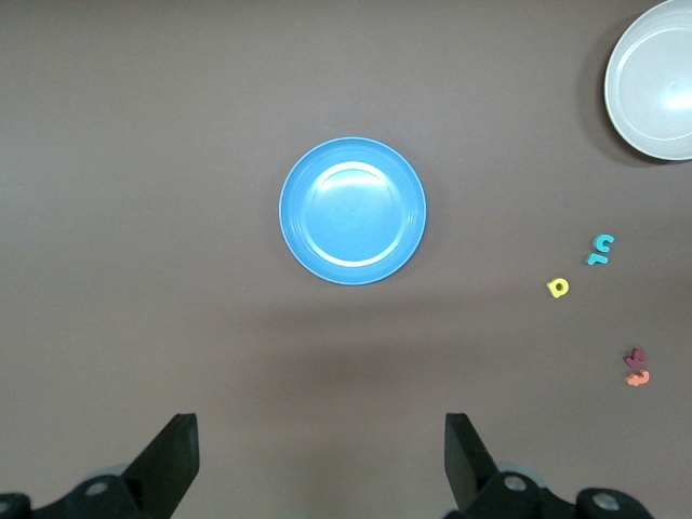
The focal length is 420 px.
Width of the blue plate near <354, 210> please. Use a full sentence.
The span of the blue plate near <354, 210> from edge to edge is 200mm.
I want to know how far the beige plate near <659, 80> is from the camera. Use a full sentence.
Measured from the camera, the beige plate near <659, 80> is 547mm away.
